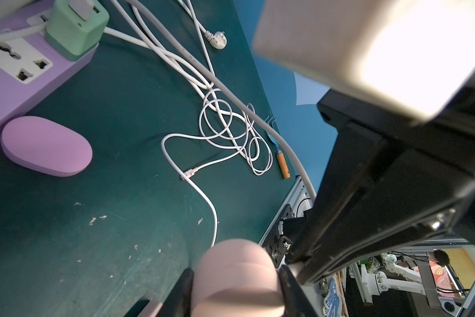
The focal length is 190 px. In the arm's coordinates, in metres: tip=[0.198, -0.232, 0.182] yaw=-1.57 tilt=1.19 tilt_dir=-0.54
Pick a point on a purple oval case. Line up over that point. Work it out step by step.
Purple oval case: pixel (41, 144)
Going straight down, the gripper lands at: (104, 267)
Gap right in the picture ≈ -0.080 m
Gap up in the picture ≈ 0.087 m
Picture right, in the arm's axes = (cos(yaw), sin(yaw)) = (cos(-1.57), sin(-1.57)) = (0.001, -1.000)
Picture up, in the arm's axes = (-sin(yaw), cos(yaw)) = (1.000, 0.001)
Move = gap right × picture right + gap up × picture up = -0.080 × (0.001, -1.000) + 0.087 × (1.000, 0.001) = (0.087, 0.080) m
New position = tip + move = (0.198, -0.232) + (0.087, 0.080) = (0.285, -0.152) m
Length of the move = √(0.087² + 0.080²) = 0.118 m
Lined up before the move (within 0.02 m)? 0.118 ≥ 0.02, so no
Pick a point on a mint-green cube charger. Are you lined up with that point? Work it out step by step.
Mint-green cube charger: pixel (72, 34)
Going straight down, the gripper lands at: (104, 267)
Gap right in the picture ≈ -0.093 m
Gap up in the picture ≈ 0.170 m
Picture right, in the arm's axes = (cos(yaw), sin(yaw)) = (cos(-1.57), sin(-1.57)) = (0.001, -1.000)
Picture up, in the arm's axes = (-sin(yaw), cos(yaw)) = (1.000, 0.001)
Move = gap right × picture right + gap up × picture up = -0.093 × (0.001, -1.000) + 0.170 × (1.000, 0.001) = (0.170, 0.093) m
New position = tip + move = (0.198, -0.232) + (0.170, 0.093) = (0.368, -0.139) m
Length of the move = √(0.170² + 0.093²) = 0.194 m
Lined up (within 0.02 m)? 0.194 ≥ 0.02, so no
